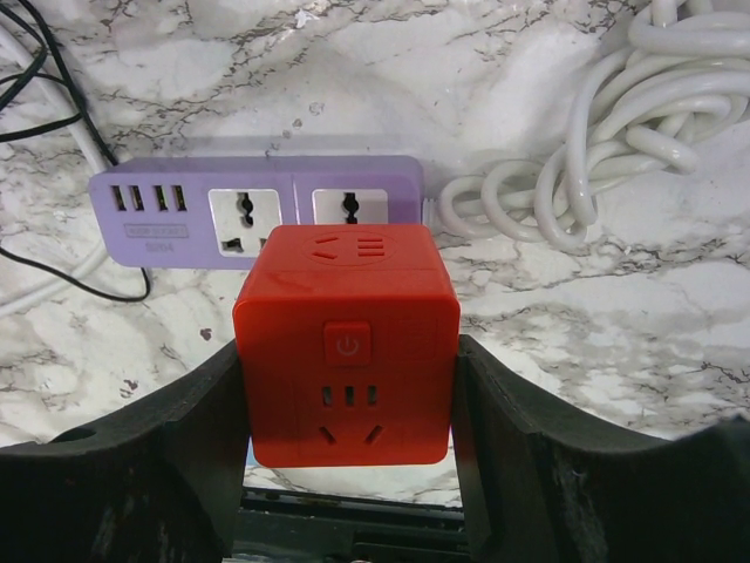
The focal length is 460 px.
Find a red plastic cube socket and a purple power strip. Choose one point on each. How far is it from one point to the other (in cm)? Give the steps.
Red plastic cube socket: pixel (347, 311), depth ≈ 11.6 cm
Purple power strip: pixel (152, 202), depth ≈ 21.7 cm
Gap in the image plane ≈ 11.0 cm
Depth gap = 21.7 - 11.6 = 10.1 cm
Distance = √(gap in the image plane² + depth gap²) = √(11.0² + 10.1²) = 14.9 cm
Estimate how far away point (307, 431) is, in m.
0.130
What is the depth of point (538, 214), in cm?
18.7
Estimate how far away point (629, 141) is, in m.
0.174
